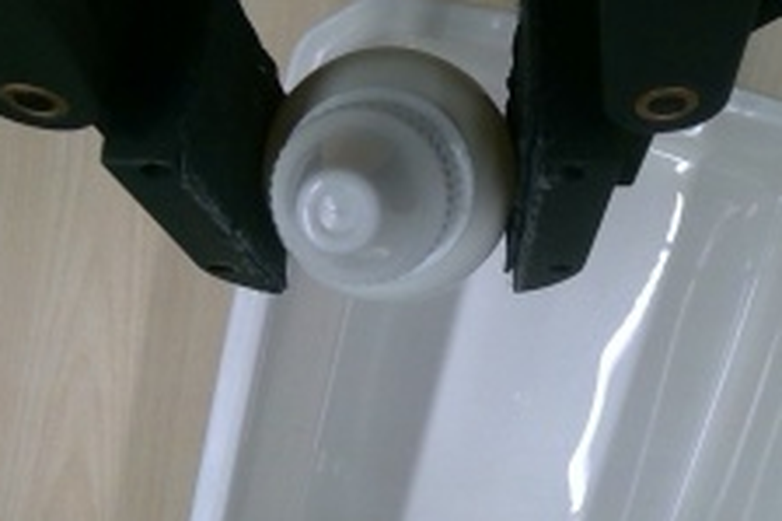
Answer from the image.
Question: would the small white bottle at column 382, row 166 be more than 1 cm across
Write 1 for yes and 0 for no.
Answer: 1

